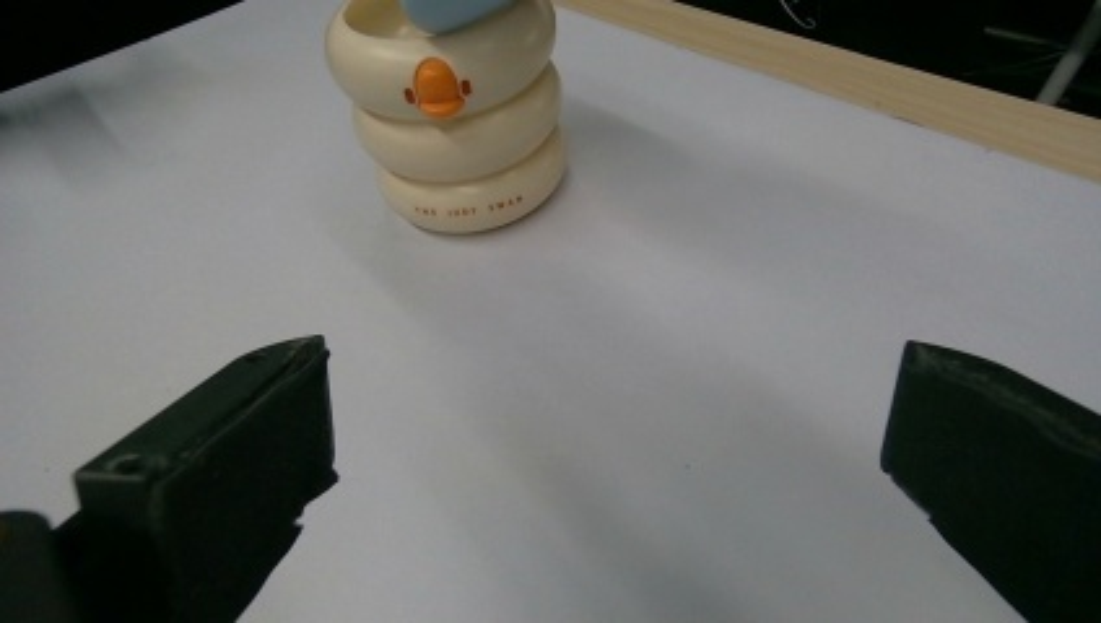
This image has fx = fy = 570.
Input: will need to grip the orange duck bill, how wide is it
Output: Best guess: 1.7 cm.
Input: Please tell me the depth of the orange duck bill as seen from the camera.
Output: Maybe 21.9 cm.
